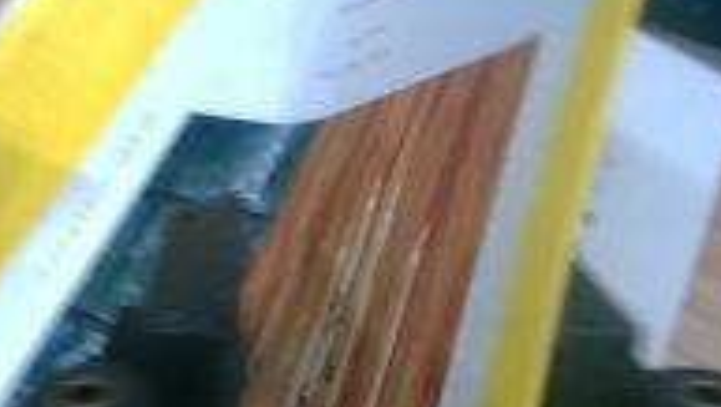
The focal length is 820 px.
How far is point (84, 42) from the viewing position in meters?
0.185

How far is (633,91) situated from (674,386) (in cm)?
12.4

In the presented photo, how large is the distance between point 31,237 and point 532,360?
0.119 metres

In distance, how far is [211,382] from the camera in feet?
0.235

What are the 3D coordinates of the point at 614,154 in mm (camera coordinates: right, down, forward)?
(53, -10, 177)

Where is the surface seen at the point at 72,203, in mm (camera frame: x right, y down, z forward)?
(-60, 0, 164)

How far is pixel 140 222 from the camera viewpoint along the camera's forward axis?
0.161m

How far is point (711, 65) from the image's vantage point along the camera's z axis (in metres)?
0.190

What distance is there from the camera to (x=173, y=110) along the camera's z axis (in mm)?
174

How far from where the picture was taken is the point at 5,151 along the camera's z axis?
17.0 centimetres

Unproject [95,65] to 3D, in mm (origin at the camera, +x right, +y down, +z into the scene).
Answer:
(-61, -32, 182)

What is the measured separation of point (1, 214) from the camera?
0.532 ft

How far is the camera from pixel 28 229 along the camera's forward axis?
161 millimetres

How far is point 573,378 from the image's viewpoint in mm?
76
